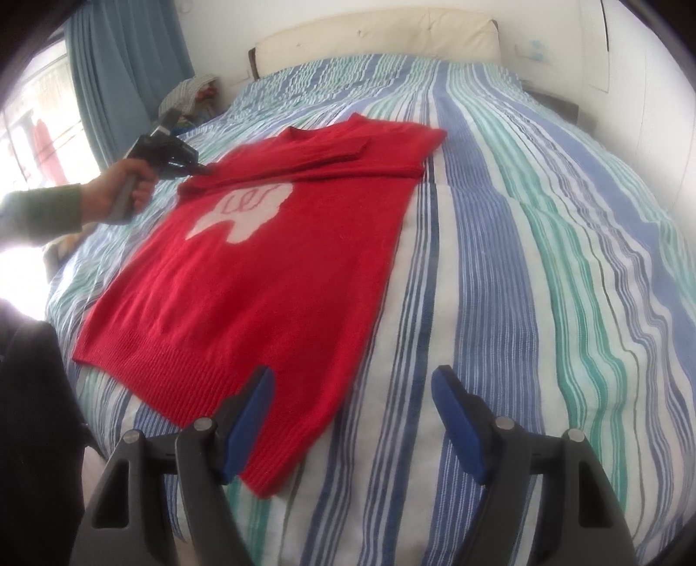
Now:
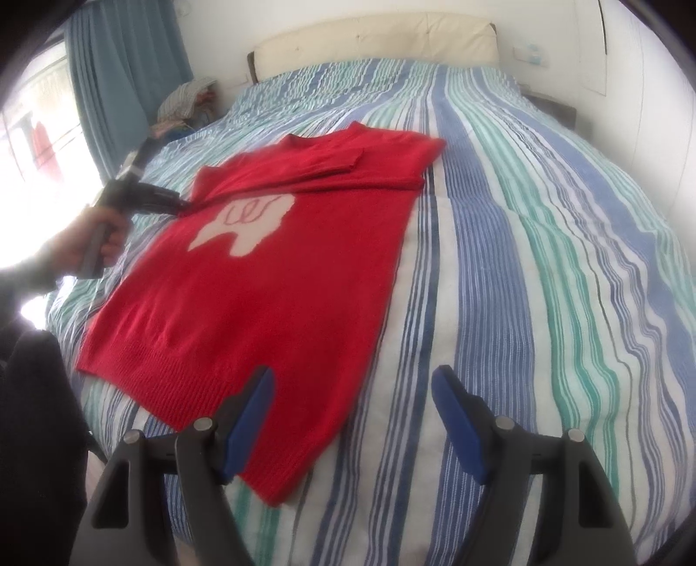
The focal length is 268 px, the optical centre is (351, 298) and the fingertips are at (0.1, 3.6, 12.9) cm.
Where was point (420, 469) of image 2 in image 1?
[418, 458]
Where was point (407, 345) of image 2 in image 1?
[405, 328]
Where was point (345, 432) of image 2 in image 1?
[339, 419]
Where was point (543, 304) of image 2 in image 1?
[547, 290]
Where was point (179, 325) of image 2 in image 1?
[174, 312]
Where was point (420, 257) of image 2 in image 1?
[419, 241]
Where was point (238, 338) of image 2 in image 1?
[232, 323]
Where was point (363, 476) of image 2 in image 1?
[357, 466]
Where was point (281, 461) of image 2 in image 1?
[272, 450]
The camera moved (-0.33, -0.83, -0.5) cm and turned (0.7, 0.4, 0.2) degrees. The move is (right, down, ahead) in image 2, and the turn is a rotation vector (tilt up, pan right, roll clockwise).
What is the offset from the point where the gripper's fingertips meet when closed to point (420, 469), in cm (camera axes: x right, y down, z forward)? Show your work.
Same point in image 1: (418, 458)
Lens distortion: too large to triangulate
Depth: about 11.1 cm
Right of the camera: about 3.4 cm
Down from the camera: about 8.5 cm
From the fingertips = (right, down, depth) - fingertips = (3.4, 8.5, 11.1) - (0.1, 3.6, 12.9) = (3.3, 4.9, -1.8) cm
Between the fingers? no
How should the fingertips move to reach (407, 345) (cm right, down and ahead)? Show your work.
Same point in image 1: (405, 328)
Lens distortion: small
Without the rotation = (405, 328) rotated by (-0.7, -0.4, -0.2) degrees = (403, 331)
Parallax in y = 331 - 345 = -14 px
Pixels from centre = 331 - 298 = 33 px
Depth = (focal length * move down - pixels from centre * move ahead) / parallax = (268 * (-0.83) - 33 * (-0.5)) / (-14) = (-222.44 - (-16.5)) / (-14) = -205.94 / (-14) = 14.7 cm
Right of the camera = (x - centre x) * depth / focal length = (407 - 351) * 14.7 / 268 = 3.1 cm
Down from the camera = (y - centre y) * depth / focal length = (345 - 298) * 14.7 / 268 = 2.6 cm
From the fingertips = (right, down, depth) - fingertips = (3.1, 2.6, 14.7) - (0.1, 3.6, 12.9) = (3.0, -1.0, 1.8) cm
Between the fingers? no
